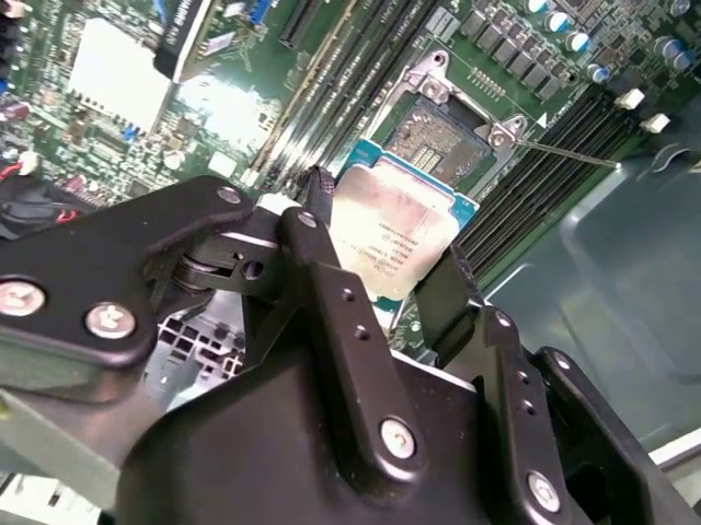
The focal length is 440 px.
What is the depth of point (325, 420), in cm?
6.9
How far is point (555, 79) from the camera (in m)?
0.219
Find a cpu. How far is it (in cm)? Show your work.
Position in the image: (399, 234)
Edge pixels: (334, 194), (437, 260)
Size in the image = √((437 - 334)² + (260 - 194)²) = 122 px
Real size ≈ 4.3 cm
Distance from the camera = focal length × real size / size in the image = 440 × 4.3 / 122 = 15.5 cm
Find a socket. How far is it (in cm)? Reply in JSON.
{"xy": [444, 137], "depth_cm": 23.8}
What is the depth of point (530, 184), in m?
0.251
